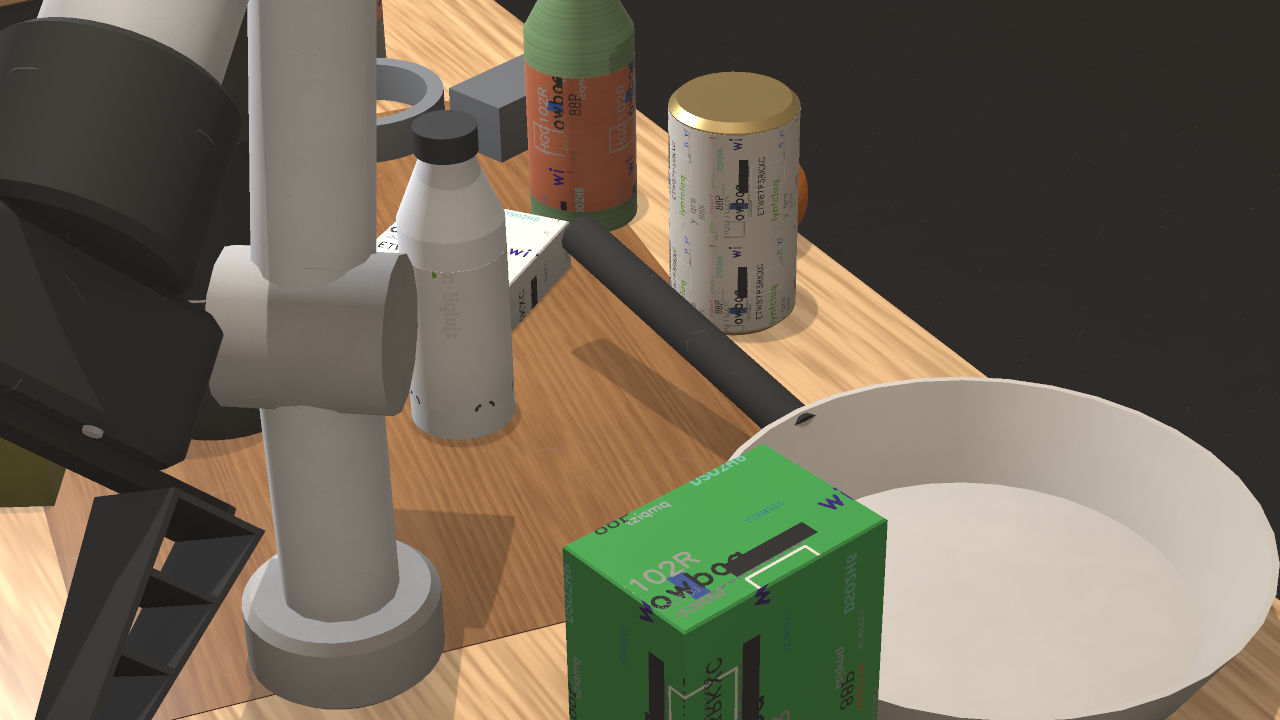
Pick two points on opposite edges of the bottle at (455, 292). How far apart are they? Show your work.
Actual size ≈ 16.2 cm
Opposite edges: (442, 110), (466, 438)
Size in pixels = √((466 - 442)² + (438 - 110)²) = 329 px
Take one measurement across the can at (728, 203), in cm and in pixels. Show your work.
Actual size ≈ 6.4 cm
Opposite edges: (669, 203), (797, 203)
Size in pixels = 797 - 669 = 128 px
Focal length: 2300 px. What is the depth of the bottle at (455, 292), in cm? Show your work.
Distance = focal length · actual size / size in pixels = 2300 · 16.2 / 329 = 113.3 cm
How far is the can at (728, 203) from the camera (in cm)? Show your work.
Distance = focal length · actual size / size in pixels = 2300 · 6.4 / 128 = 115.0 cm
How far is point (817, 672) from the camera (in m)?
0.788
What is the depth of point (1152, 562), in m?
1.014
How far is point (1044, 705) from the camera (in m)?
0.935
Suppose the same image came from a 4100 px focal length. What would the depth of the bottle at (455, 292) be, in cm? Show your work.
Distance = focal length · actual size / size in pixels = 4100 · 16.2 / 329 = 201.9 cm
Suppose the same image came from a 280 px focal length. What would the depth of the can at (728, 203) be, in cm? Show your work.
Distance = focal length · actual size / size in pixels = 280 · 6.4 / 128 = 14.0 cm
